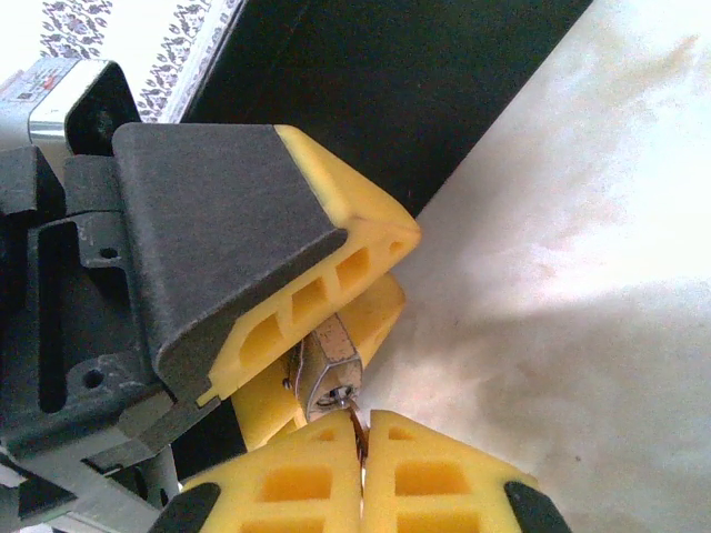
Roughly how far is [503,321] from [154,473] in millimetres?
90

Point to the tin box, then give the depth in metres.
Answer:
[422, 90], 0.140 metres

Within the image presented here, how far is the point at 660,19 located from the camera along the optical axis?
0.11 meters

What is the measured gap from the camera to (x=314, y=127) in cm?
14.0

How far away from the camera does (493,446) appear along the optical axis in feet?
0.35

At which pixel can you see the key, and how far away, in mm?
(356, 418), 87 mm

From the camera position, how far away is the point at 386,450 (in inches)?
2.88

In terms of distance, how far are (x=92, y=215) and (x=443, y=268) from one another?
100mm

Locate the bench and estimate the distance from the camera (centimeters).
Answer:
(578, 289), 10.3 centimeters

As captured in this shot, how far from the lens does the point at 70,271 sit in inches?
3.16

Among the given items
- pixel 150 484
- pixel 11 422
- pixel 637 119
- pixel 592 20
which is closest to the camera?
pixel 11 422

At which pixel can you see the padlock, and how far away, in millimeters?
[330,370], 89 millimeters

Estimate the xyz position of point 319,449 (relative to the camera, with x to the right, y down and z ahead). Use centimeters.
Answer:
(-0.6, 3.0, 7.4)

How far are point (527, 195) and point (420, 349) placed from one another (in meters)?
0.06

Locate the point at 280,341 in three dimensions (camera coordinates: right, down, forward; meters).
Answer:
(-0.014, 0.013, 0.083)

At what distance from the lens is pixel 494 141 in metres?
0.14

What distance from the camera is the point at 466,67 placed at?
137mm

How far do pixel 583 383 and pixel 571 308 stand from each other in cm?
1.8

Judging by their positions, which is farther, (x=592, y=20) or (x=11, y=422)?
(x=592, y=20)

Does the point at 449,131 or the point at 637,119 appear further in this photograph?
the point at 449,131

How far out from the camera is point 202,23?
534mm
